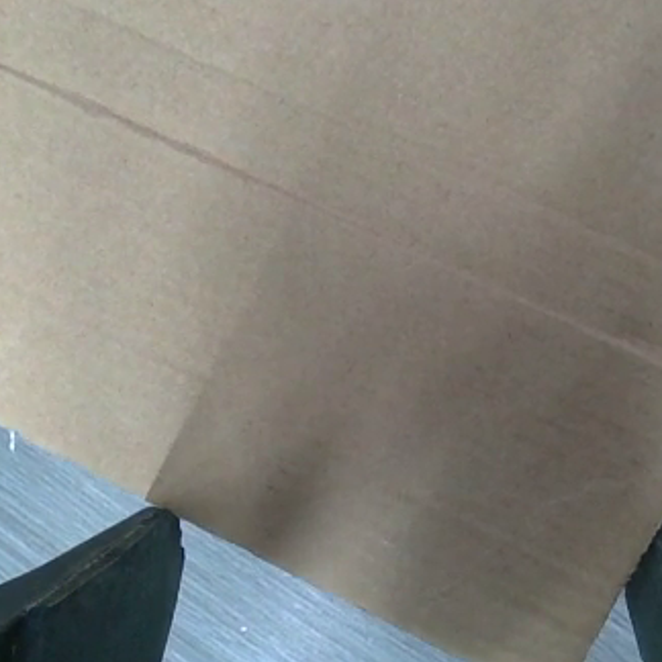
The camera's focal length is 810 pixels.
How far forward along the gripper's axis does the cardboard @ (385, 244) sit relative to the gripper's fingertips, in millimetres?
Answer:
12mm
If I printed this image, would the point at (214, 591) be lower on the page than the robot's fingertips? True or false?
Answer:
true
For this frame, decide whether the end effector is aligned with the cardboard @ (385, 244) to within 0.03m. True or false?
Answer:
false
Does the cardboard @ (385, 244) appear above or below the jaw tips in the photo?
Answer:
above
